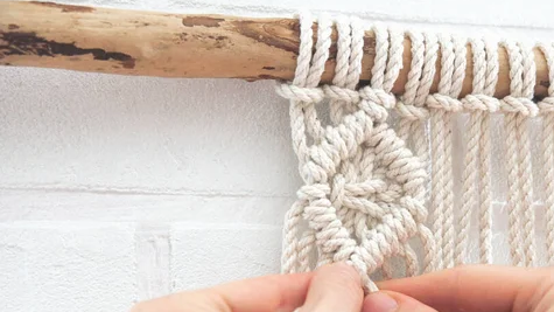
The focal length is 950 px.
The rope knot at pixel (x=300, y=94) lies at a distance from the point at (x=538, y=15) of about 13.6 centimetres.
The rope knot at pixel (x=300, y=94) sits 40.7 centimetres from the camera.
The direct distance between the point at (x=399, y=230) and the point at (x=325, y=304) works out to 6.2 centimetres.
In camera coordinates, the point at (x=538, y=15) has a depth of 46.5 centimetres.
